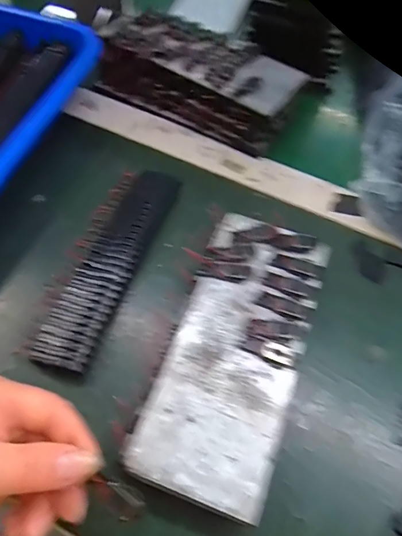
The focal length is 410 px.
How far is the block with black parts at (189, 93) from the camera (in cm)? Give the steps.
Opposite edges: (97, 30), (290, 113)
Actual size ≈ 20.8 cm
Apparent size = sqrt((290 - 97)^2 + (113 - 30)^2) = 210 px
Depth = focal length * actual size / apparent size = 410 * 20.8 / 210 = 40.6 cm
